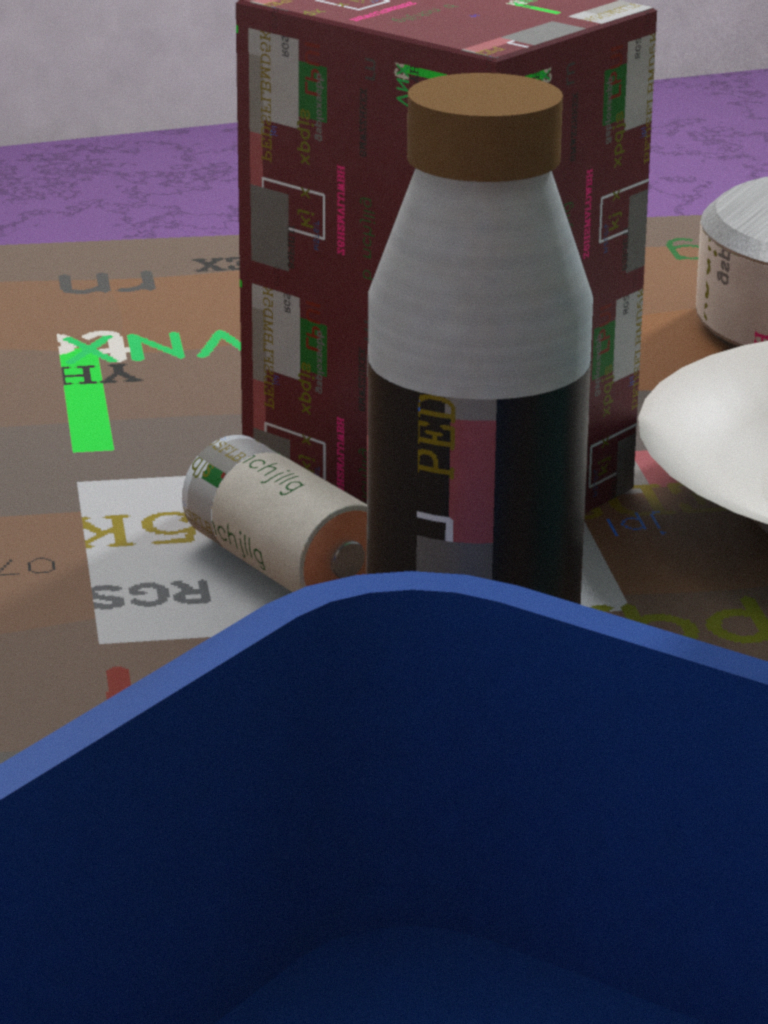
the bottle at (480, 347) depth estimate	21.0 in.
the spot at (374, 564) depth estimate	22.4 in.
the spot at (662, 863) depth estimate	18.7 in.
the spot at (443, 285) depth estimate	21.0 in.
the battery at (275, 514) depth estimate	24.8 in.
